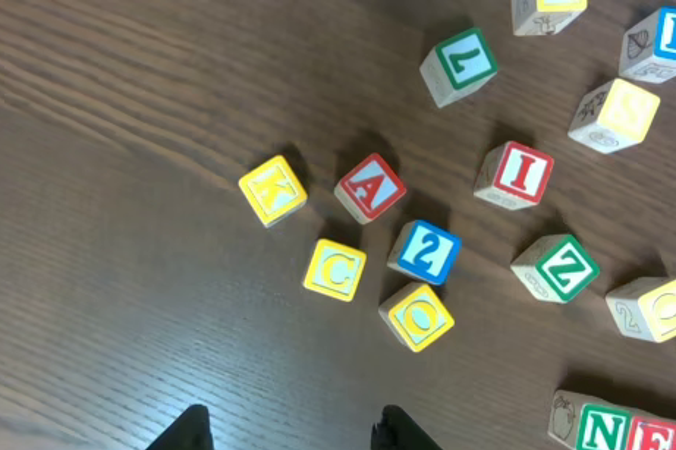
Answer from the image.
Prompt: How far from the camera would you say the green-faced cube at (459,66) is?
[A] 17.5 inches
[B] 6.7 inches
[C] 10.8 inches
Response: [C] 10.8 inches

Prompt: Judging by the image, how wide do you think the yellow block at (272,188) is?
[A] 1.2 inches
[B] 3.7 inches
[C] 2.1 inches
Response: [A] 1.2 inches

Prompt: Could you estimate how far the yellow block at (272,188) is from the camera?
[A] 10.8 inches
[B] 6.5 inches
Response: [A] 10.8 inches

